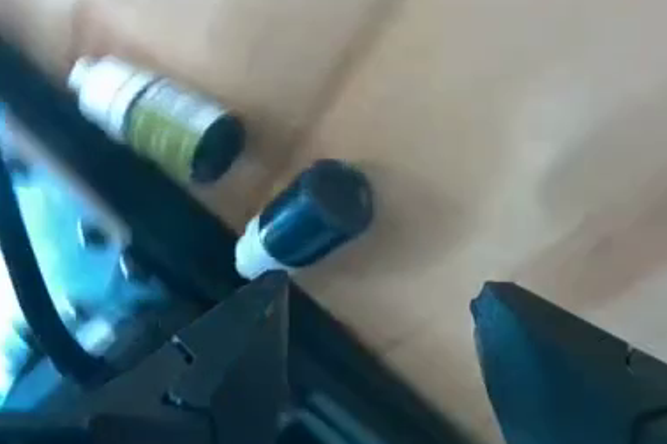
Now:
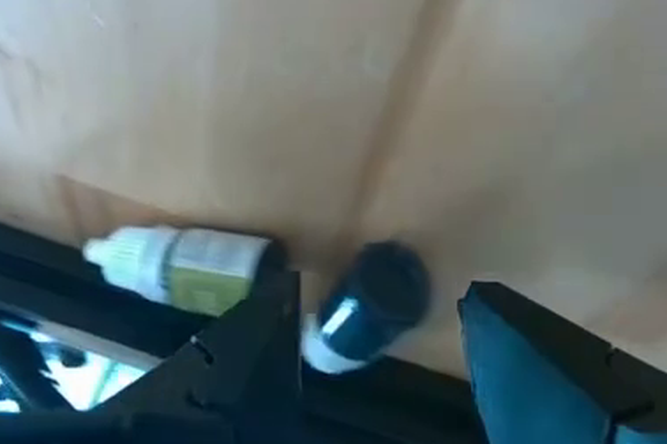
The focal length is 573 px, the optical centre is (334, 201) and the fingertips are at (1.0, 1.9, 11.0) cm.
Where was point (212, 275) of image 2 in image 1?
[171, 124]
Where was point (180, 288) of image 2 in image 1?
[140, 125]
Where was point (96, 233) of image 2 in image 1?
[87, 54]
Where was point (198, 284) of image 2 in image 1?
[155, 127]
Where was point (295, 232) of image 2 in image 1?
[260, 112]
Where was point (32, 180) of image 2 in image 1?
out of view
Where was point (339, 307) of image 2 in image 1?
[285, 210]
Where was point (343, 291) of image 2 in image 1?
[292, 195]
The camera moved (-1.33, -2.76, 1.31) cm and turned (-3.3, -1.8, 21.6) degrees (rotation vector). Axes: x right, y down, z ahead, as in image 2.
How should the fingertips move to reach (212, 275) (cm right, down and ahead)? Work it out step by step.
Match in image 1: (171, 124)
Lens distortion: small
Without the rotation = (171, 124) rotated by (3.3, 1.8, -21.6) degrees = (166, 154)
Parallax in y = 154 - 275 = -121 px
Pixels from centre = 154 - 201 = -47 px
Depth = (focal length * move down - pixels from centre * move ahead) / parallax = (573 * (-2.76) - (-47) * 1.31) / (-121) = (-1581.48 - (-61.57)) / (-121) = -1519.91 / (-121) = 12.6 cm
Right of the camera = (x - centre x) * depth / focal length = (212 - 334) * 12.6 / 573 = -2.7 cm
Down from the camera = (y - centre y) * depth / focal length = (275 - 201) * 12.6 / 573 = 1.6 cm
Offset = (right, down, depth) - fingertips = (-2.7, 1.6, 12.6) - (1.0, 1.9, 11.0) = (-3.7, -0.3, 1.6) cm
If I closed now, would that point be between the fingertips? no
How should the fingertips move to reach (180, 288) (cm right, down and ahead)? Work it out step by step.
Match in image 1: (140, 125)
Lens distortion: small
Without the rotation = (140, 125) rotated by (3.3, 1.8, -21.6) degrees = (138, 166)
Parallax in y = 166 - 288 = -122 px
Pixels from centre = 166 - 201 = -35 px
Depth = (focal length * move down - pixels from centre * move ahead) / parallax = (573 * (-2.76) - (-35) * 1.31) / (-122) = (-1581.48 - (-45.85)) / (-122) = -1535.63 / (-122) = 12.6 cm
Right of the camera = (x - centre x) * depth / focal length = (180 - 334) * 12.6 / 573 = -3.4 cm
Down from the camera = (y - centre y) * depth / focal length = (288 - 201) * 12.6 / 573 = 1.9 cm
Offset = (right, down, depth) - fingertips = (-3.4, 1.9, 12.6) - (1.0, 1.9, 11.0) = (-4.4, 0.0, 1.6) cm
If I closed now, would that point be between the fingertips? maybe
